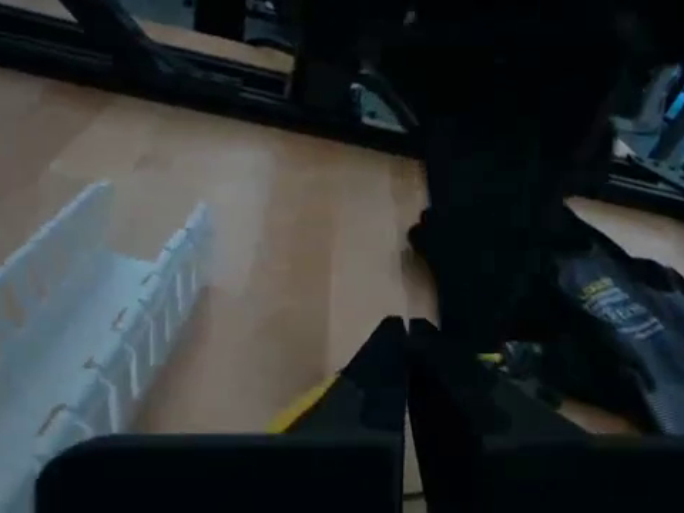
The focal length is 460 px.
1. Distance of the point at (66,392) from the lens, in cm? No need to be exact. Leave out the unit.
18
2. Note to self: check how much farther the point at (33,445) is from the camera than the point at (499,170). In cm, please. No need to be exact. Leave out the unit.
5
3. What depth does the camera see the point at (669,282) at, in cm? No need to be exact. Leave out the unit.
28
